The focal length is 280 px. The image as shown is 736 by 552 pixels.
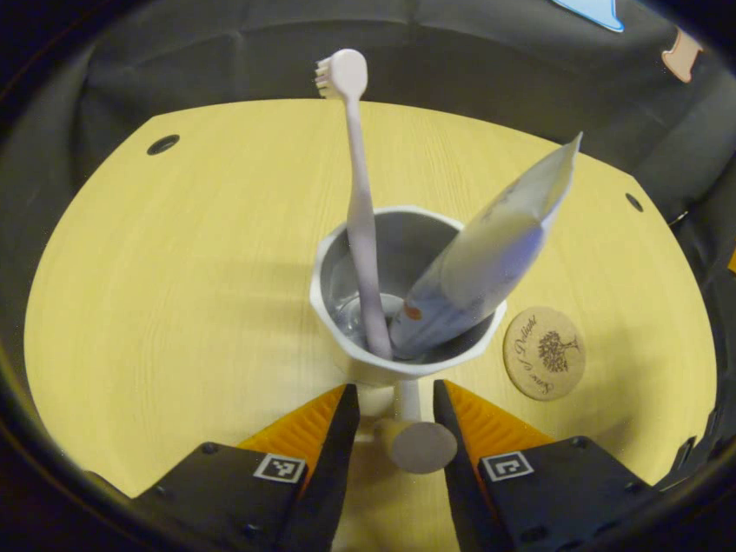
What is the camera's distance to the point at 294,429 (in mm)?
97

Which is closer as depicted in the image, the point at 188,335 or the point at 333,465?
the point at 333,465

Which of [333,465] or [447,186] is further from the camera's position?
[447,186]

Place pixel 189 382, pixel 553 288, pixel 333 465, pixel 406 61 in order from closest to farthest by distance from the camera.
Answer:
pixel 333 465
pixel 189 382
pixel 553 288
pixel 406 61

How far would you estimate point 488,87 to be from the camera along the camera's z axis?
0.33 meters

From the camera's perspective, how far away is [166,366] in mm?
169

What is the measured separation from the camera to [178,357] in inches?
6.88

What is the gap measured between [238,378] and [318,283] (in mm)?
137

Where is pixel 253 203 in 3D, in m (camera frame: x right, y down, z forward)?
(-0.116, -0.080, 0.253)

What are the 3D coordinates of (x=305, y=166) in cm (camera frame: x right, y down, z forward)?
(-7.3, -14.0, 28.7)

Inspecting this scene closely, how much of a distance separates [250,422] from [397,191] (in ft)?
0.90

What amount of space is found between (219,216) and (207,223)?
0.01 metres

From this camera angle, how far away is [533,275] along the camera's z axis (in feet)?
0.78

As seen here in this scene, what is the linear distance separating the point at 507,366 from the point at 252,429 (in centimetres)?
20.0

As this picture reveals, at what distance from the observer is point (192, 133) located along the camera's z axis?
322 mm

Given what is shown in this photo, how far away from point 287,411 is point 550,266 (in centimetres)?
28.5

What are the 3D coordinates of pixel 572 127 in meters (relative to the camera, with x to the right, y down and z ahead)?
(0.391, -0.330, 0.356)

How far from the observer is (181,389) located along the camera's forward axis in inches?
6.41

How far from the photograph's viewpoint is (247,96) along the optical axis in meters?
0.39

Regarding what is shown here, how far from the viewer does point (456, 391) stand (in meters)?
0.13

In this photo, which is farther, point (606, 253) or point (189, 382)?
point (606, 253)

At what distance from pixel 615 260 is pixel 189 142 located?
0.64 m

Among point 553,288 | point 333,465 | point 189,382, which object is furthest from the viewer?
point 553,288
